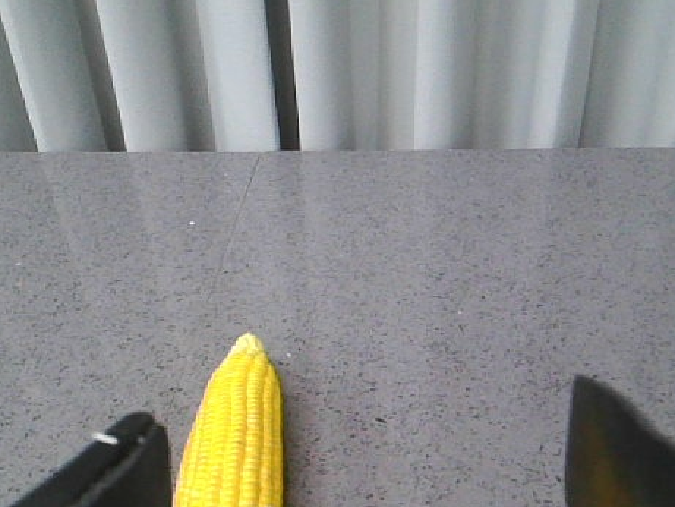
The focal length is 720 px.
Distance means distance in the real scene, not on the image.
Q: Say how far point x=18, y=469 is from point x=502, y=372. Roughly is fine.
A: 28 centimetres
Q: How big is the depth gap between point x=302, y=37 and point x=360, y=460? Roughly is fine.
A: 28 centimetres
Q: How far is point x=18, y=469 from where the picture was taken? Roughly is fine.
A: 39 centimetres
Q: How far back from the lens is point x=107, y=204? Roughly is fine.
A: 64 centimetres
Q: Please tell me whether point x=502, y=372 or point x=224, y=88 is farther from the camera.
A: point x=224, y=88
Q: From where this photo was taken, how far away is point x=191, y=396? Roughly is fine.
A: 43 centimetres
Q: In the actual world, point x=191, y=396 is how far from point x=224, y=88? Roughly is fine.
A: 36 centimetres
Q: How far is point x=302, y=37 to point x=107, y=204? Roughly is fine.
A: 23 centimetres
